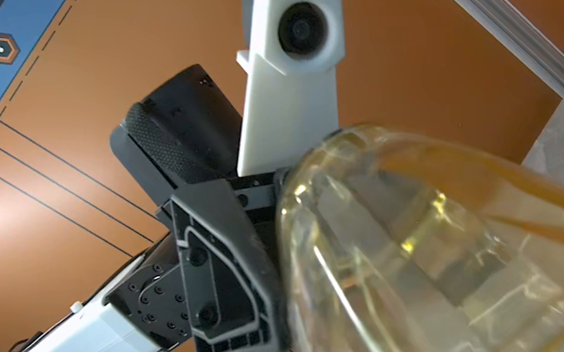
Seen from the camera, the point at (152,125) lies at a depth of 9.7 in.
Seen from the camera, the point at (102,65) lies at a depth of 28.9 in.
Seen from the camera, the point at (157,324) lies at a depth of 11.4 in.
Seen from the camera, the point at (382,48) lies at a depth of 28.0 in.
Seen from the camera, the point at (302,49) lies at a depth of 7.0 in.
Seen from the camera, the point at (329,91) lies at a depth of 7.5 in.
